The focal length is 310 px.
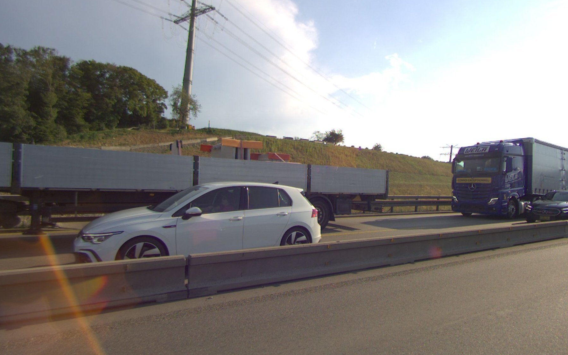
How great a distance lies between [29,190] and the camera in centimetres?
653

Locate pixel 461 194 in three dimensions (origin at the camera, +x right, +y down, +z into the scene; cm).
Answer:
(924, 85, 1609)

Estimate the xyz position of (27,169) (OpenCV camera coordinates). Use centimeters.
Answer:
(-493, -15, 614)

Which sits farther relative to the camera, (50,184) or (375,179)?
(375,179)

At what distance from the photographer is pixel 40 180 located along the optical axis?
20.5 feet

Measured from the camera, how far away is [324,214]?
20.5 ft

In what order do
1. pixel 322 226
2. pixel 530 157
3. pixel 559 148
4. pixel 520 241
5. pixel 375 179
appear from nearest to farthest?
pixel 322 226 → pixel 520 241 → pixel 375 179 → pixel 530 157 → pixel 559 148

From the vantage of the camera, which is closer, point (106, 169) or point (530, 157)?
point (106, 169)

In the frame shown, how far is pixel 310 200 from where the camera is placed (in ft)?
20.4

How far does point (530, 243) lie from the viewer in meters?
8.07

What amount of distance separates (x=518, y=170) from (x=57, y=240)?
19.1 m

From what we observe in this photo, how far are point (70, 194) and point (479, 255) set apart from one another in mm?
9027

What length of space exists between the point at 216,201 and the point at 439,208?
53.8ft

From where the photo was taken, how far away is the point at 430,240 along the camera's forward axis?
655 cm

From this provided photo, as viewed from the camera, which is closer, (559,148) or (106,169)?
(106,169)

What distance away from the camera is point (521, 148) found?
644 inches

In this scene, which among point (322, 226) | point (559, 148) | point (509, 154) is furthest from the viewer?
point (559, 148)

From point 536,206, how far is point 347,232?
1047 cm

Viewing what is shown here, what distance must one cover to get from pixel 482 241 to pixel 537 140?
43.3 feet

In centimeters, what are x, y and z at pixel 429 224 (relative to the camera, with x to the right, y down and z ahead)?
(531, 166, 1135)

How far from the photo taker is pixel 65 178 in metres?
6.45

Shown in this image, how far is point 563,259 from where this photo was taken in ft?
21.0

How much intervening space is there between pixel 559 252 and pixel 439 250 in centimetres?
315
